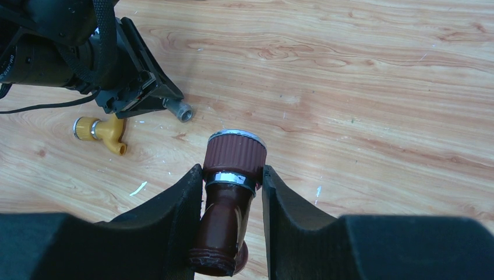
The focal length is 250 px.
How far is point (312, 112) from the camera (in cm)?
34.9
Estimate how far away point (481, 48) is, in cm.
32.1
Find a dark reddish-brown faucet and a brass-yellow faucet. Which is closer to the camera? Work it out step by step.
Dark reddish-brown faucet: at (235, 151), depth ≈ 13.7 cm
Brass-yellow faucet: at (93, 129), depth ≈ 38.5 cm
Compare the depths: 13.7 < 38.5
Closer to the camera: dark reddish-brown faucet
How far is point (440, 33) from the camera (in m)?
0.336
